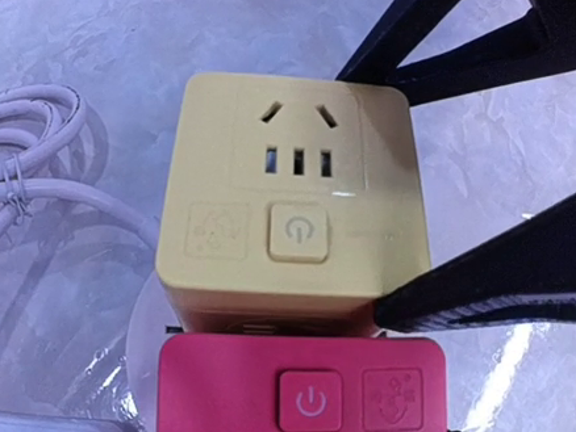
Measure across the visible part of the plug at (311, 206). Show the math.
Actual size ~ 5.8 cm
Edge pixels: (165, 200), (423, 211)
Size in pixels = sqrt((423 - 165)**2 + (211 - 200)**2) = 258 px
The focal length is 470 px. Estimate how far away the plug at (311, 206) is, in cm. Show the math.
Depth = focal length * actual size / size in pixels = 470 * 5.8 / 258 = 10.6 cm
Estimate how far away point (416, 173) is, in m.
0.11
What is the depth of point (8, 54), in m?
0.21
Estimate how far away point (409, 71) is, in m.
0.12
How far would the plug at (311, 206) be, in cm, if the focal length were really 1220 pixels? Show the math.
Depth = focal length * actual size / size in pixels = 1220 * 5.8 / 258 = 27.4 cm
